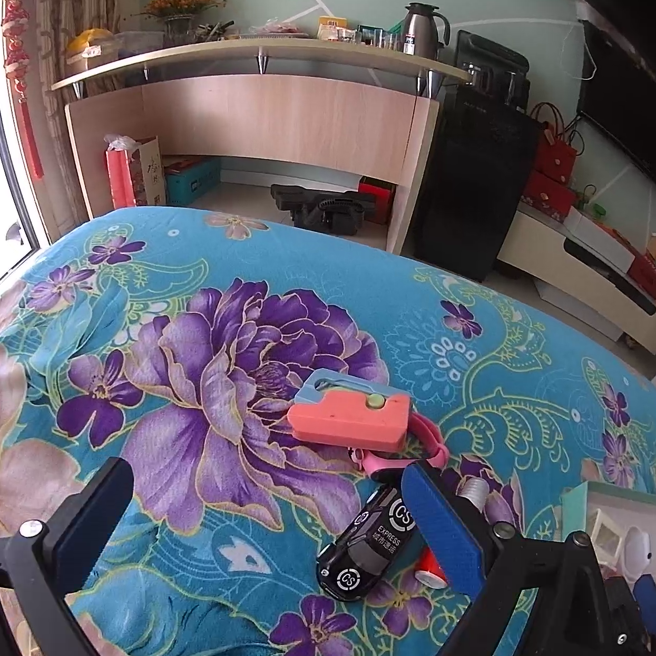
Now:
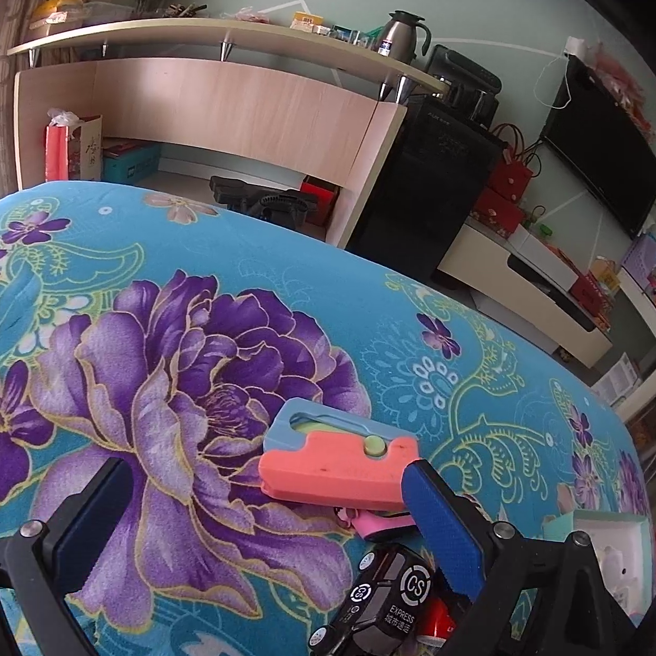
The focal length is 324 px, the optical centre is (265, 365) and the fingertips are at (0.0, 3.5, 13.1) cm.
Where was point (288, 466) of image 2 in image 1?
[308, 414]
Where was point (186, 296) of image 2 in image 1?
[242, 298]
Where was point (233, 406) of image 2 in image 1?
[276, 377]
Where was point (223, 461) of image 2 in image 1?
[265, 415]
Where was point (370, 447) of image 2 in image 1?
[372, 401]
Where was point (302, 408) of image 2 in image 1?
[325, 375]
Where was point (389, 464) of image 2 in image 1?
[384, 413]
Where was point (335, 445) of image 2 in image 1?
[344, 400]
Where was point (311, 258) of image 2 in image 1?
[347, 260]
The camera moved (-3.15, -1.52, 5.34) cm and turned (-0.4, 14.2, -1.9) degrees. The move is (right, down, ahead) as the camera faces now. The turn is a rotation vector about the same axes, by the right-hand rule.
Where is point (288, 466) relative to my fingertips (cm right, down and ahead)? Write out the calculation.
Same point in image 1: (308, 414)
Lens distortion: small
Without the rotation = (308, 414) rotated by (0.4, -14.2, 1.9) degrees = (226, 412)
Disparity in x = 226 − 288 = -62 px
Pixels from centre = 226 − 265 = -39 px
Depth = (focal length × move right − pixels from centre × move ahead) ÷ disparity = (324 × (-3.15) − (-39) × 5.34) ÷ (-62) = (-1020.6 − (-208.26)) ÷ (-62) = -812.34 ÷ (-62) = 13.1 cm
Right of the camera = (x − centre x) × depth ÷ focal length = (288 − 265) × 13.1 ÷ 324 = 0.9 cm
Down from the camera = (y − centre y) × depth ÷ focal length = (466 − 365) × 13.1 ÷ 324 = 4.1 cm
From the fingertips = (right, down, depth) − fingertips = (0.9, 4.1, 13.1) − (0.0, 3.5, 13.1) = (0.9, 0.6, 0.0) cm
Between the fingers? yes
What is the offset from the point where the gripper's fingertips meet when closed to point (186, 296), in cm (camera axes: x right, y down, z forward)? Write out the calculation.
Same point in image 1: (242, 298)
Lens distortion: too large to triangulate
Estimated depth ≈ 20.6 cm
Right of the camera ≈ -5.2 cm
Down from the camera ≈ -4.5 cm
From the fingertips = (right, down, depth) − fingertips = (-5.2, -4.5, 20.6) − (0.0, 3.5, 13.1) = (-5.2, -8.0, 7.5) cm
Between the fingers? no
